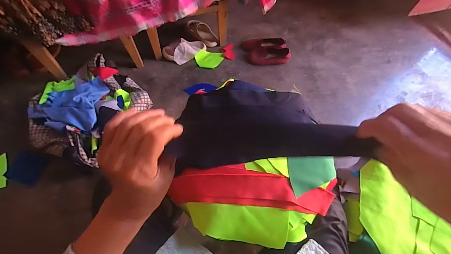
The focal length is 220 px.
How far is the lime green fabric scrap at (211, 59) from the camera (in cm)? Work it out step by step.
Opposite edges: (194, 56), (223, 60)
Actual size ≈ 15.8 cm
Apparent size = √((223 - 194)² + (60 - 56)²) = 29 px
Depth = focal length · actual size / apparent size = 220 · 15.8 / 29 = 119.9 cm
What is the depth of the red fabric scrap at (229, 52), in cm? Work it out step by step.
Opposite edges: (231, 43), (231, 60)
Actual size ≈ 9.7 cm
Apparent size = 60 - 43 = 17 px
Depth = focal length · actual size / apparent size = 220 · 9.7 / 17 = 125.5 cm
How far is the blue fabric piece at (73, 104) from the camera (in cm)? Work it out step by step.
Opposite edges: (28, 116), (108, 88)
Actual size ≈ 36.3 cm
Apparent size = √((108 - 28)² + (116 - 88)²) = 85 px
Depth = focal length · actual size / apparent size = 220 · 36.3 / 85 = 94.0 cm
